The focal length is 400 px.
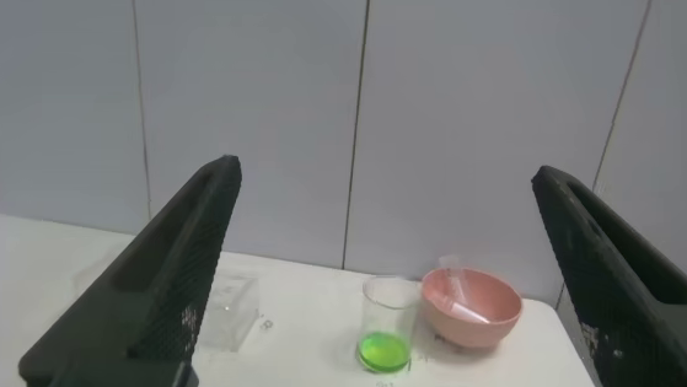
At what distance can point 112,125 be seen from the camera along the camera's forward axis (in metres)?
0.758

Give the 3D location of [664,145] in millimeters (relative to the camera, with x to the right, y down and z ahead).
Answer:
(497, -74, 599)

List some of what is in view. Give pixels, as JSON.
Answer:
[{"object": "beaker", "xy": [388, 328]}]

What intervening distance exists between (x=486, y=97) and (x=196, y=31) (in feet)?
1.605

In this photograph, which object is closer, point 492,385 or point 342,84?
point 492,385

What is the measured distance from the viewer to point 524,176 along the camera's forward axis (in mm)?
655

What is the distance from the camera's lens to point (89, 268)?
711 mm

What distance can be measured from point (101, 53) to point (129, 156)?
189 millimetres

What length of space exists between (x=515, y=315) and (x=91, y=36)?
840 millimetres

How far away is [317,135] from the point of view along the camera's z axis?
69.4 centimetres

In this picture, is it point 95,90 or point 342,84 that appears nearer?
point 342,84

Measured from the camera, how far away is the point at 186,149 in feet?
2.450

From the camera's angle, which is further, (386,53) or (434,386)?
(386,53)

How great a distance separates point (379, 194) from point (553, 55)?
350mm

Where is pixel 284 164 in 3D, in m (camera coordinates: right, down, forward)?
(-0.106, -0.053, 0.723)

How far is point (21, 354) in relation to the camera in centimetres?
53.4

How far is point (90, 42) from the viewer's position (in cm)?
70.8

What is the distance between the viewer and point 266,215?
76.5 cm
